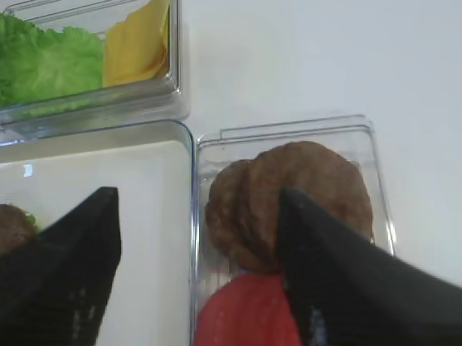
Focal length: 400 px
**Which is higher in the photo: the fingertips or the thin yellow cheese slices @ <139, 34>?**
The thin yellow cheese slices @ <139, 34>.

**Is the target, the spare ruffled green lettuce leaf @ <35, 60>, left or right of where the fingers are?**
Left.

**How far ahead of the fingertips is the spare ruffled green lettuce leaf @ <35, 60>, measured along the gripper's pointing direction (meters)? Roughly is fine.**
About 0.33 meters.

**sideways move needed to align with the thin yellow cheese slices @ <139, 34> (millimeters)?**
Left by 57 millimeters.

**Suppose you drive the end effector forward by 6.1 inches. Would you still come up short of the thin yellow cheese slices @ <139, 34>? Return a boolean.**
True

